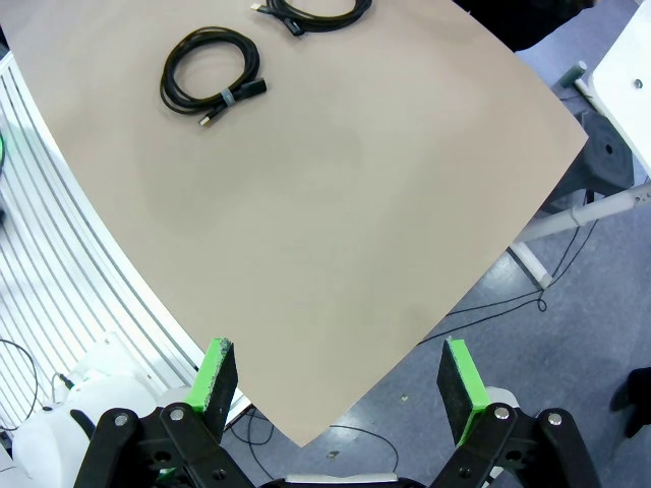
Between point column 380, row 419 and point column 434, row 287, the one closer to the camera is point column 434, row 287.
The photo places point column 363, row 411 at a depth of 1.25 m.
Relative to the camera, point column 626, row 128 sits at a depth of 0.46 m.
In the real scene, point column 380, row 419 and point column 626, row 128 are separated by 1.20 m, point to point.
